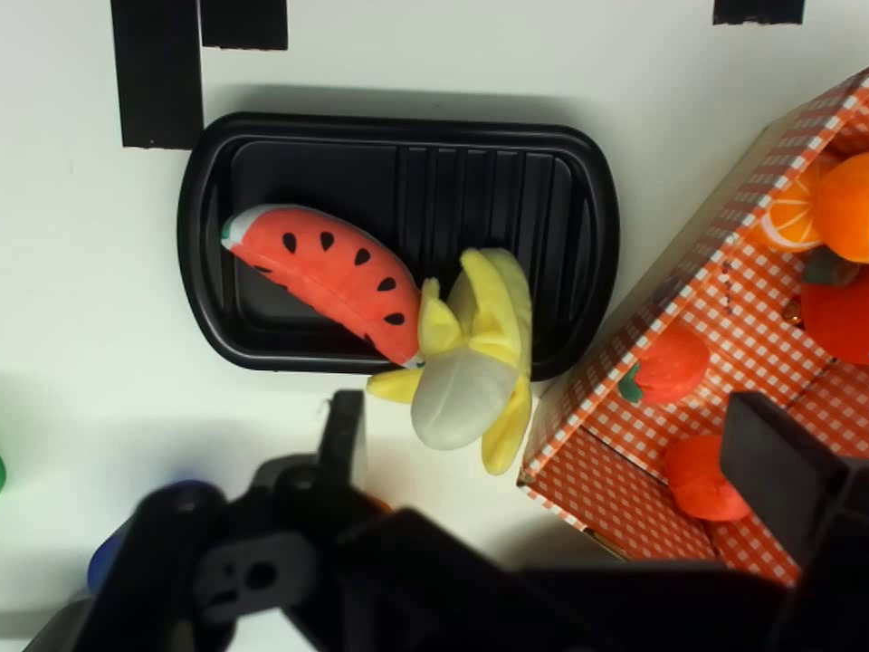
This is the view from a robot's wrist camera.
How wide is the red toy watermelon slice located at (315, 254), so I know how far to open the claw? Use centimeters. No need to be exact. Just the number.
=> 5
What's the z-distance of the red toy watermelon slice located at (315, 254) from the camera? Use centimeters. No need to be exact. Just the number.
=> 37
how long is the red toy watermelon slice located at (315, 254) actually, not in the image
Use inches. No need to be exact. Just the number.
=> 4
